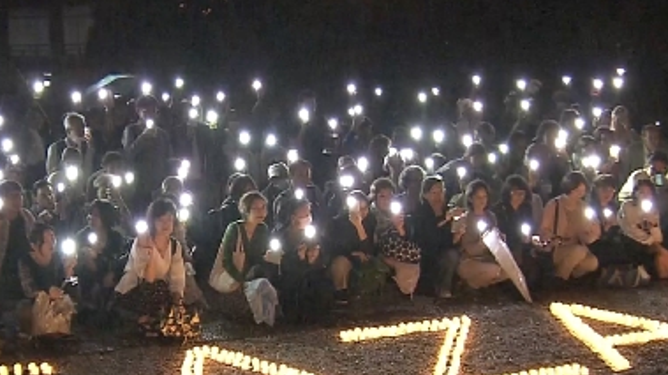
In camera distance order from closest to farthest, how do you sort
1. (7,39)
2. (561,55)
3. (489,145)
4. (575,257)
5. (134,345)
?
(134,345) < (575,257) < (489,145) < (561,55) < (7,39)

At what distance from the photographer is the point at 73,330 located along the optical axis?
8.48 m

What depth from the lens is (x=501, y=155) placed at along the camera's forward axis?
11.9 m

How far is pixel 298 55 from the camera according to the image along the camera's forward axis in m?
20.6

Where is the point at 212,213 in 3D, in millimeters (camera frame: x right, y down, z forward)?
(-1069, 232, 10054)

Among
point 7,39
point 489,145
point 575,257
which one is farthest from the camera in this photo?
point 7,39

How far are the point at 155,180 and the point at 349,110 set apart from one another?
5050 millimetres

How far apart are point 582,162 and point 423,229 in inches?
105

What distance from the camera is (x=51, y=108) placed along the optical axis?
18.1 meters

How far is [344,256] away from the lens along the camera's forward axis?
9.37 meters

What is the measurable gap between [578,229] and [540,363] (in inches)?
98.0

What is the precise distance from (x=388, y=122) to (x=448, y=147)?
121 inches

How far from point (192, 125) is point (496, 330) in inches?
215

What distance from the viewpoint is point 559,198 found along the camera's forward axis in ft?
33.0

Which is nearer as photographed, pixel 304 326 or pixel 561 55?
pixel 304 326

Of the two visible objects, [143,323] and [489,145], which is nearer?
[143,323]

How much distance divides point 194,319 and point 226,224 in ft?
5.63

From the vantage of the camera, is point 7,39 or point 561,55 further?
point 7,39

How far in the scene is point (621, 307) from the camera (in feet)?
30.0

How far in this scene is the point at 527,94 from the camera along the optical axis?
51.8 ft

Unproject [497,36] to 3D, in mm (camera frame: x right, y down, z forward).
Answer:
(2856, -2644, 20391)

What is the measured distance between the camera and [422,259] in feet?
31.7

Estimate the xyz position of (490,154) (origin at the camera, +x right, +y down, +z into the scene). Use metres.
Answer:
(1.55, -0.33, 11.52)
